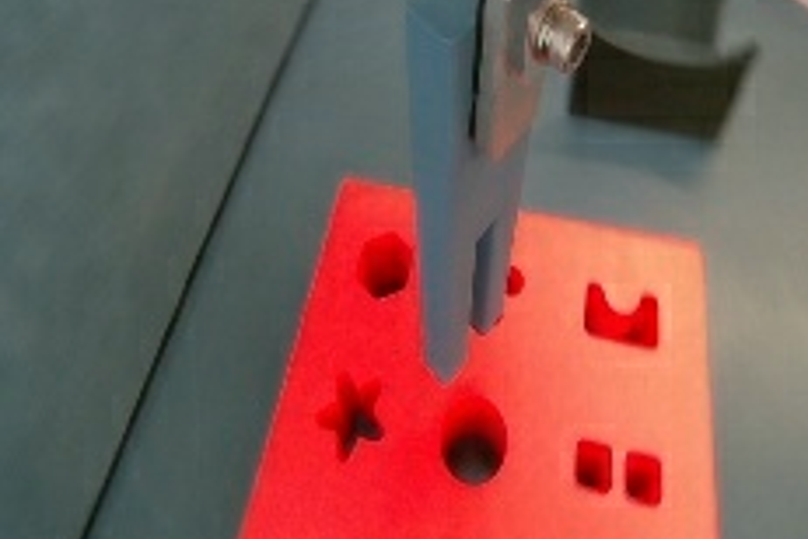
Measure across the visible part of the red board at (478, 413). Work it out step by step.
Physical size ≈ 23.2 cm
Edge pixels: (278, 413), (711, 413)
Size in the image = 711 - 278 = 433 px
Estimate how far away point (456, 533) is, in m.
0.267
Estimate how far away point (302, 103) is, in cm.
46.1
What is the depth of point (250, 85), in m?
0.445
